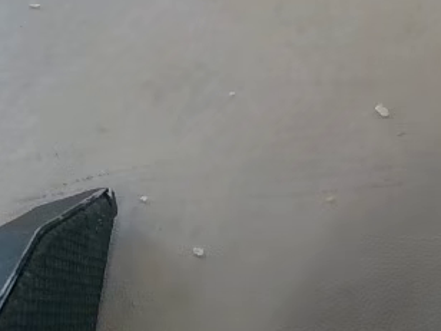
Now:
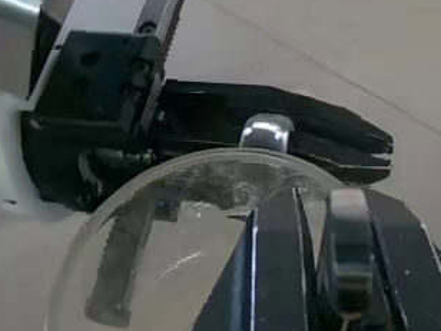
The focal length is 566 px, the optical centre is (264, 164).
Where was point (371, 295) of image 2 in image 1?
on the gripper
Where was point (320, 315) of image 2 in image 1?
on the gripper
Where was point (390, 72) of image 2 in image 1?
out of view
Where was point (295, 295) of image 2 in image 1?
on the gripper
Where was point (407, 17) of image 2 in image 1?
out of view
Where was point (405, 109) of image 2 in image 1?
out of view
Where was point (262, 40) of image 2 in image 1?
out of view
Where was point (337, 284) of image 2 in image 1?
on the gripper
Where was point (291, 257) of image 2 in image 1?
on the gripper
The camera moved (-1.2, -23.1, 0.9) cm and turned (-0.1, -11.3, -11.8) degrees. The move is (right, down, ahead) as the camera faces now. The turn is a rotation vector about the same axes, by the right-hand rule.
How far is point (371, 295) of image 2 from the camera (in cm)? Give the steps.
In image 1: it moves with the camera, so can't triangulate
Depth ≈ 6.8 cm
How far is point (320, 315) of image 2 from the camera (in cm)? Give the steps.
In image 1: it moves with the camera, so can't triangulate
Depth ≈ 6.7 cm
